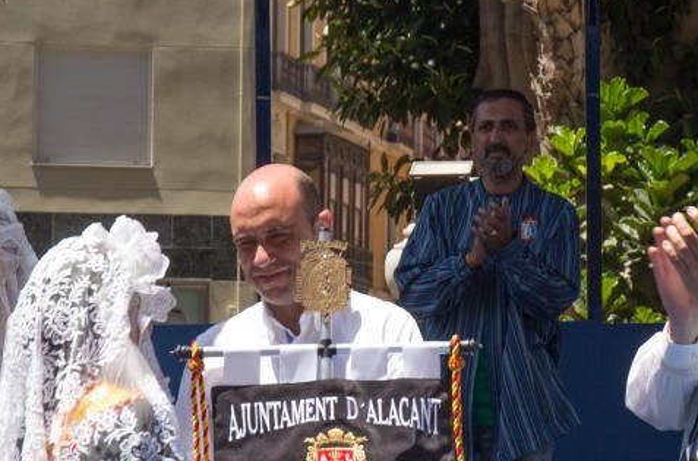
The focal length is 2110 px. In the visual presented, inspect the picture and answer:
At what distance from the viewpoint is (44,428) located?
3894 mm

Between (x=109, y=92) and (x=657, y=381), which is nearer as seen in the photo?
(x=657, y=381)

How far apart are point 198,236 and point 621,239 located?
18.7 meters

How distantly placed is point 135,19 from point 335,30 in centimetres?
1193

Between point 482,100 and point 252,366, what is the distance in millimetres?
1775

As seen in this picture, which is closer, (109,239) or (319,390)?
(109,239)

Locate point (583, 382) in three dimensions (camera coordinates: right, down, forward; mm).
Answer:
(869, 565, 7849)

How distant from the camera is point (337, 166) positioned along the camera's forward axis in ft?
141

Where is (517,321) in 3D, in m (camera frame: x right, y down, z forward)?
(0.53, 0.29, 6.67)

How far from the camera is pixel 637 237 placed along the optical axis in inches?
422

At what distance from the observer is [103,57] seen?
29.7 metres

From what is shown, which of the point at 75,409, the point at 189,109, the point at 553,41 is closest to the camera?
the point at 75,409

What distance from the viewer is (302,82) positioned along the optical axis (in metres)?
42.1

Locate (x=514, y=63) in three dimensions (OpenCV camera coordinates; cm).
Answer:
(119, -120, 1528)

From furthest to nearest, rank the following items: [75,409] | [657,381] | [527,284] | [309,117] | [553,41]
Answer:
[309,117] → [553,41] → [527,284] → [657,381] → [75,409]

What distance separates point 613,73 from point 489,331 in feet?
32.2

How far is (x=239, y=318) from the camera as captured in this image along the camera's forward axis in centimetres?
562

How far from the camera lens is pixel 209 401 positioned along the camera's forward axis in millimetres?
5337

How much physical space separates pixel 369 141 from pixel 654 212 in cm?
3384

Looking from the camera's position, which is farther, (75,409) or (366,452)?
(366,452)

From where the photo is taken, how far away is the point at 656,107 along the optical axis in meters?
15.8

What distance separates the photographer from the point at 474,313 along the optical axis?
21.8ft

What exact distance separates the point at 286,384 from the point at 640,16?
11170 millimetres
